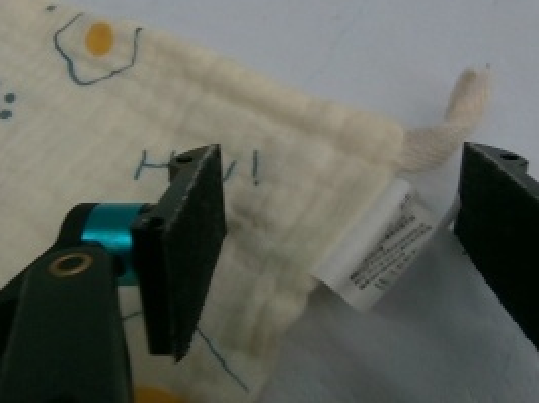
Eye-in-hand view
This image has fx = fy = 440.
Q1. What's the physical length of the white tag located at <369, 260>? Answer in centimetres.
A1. around 2.8cm

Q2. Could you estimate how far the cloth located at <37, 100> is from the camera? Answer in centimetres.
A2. around 12.7cm

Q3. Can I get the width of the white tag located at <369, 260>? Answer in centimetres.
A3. around 1.5cm

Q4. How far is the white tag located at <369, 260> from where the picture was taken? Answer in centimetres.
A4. around 9.8cm

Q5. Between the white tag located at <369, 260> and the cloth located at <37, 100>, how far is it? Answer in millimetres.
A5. around 103mm

